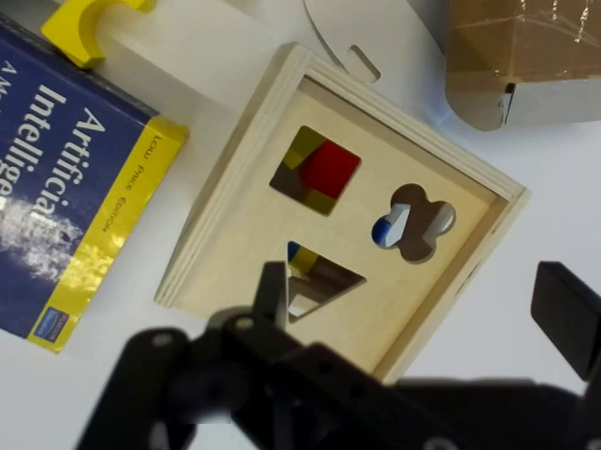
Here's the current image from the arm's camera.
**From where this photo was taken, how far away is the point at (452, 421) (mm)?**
84

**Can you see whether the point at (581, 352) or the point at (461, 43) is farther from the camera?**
point at (461, 43)

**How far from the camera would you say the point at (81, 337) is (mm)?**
377

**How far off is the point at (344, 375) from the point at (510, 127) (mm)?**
327

